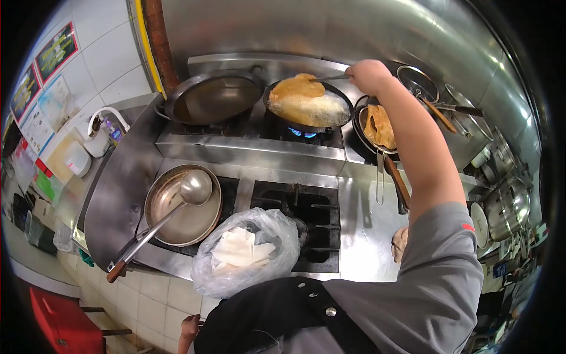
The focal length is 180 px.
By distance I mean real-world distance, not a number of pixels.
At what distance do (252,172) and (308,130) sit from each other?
0.257 meters

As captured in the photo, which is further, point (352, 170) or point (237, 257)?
point (352, 170)

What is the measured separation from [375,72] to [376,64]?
34 millimetres

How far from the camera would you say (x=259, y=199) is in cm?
61.9

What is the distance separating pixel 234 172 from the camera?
2.202ft

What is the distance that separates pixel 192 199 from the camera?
0.584 meters

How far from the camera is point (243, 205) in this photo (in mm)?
615

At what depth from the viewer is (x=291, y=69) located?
2.781 ft

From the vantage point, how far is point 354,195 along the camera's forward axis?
25.31 inches

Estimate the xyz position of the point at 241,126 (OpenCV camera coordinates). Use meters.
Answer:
(-0.130, -0.205, 0.651)

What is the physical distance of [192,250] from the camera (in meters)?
0.509

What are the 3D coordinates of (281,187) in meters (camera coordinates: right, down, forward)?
(0.019, 0.023, 0.653)

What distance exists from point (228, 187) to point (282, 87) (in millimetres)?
385

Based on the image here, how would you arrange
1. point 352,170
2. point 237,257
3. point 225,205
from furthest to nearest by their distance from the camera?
point 352,170 → point 225,205 → point 237,257

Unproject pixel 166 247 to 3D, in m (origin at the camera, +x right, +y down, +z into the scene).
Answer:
(-0.370, 0.221, 0.500)

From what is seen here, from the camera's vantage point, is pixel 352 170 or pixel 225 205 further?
pixel 352 170

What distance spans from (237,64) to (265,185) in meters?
0.582

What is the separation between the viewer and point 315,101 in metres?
0.614

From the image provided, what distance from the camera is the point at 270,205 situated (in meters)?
0.686

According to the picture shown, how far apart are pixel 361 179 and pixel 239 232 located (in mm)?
515

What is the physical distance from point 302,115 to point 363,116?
0.910ft

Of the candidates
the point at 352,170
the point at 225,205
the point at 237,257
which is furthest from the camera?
the point at 352,170
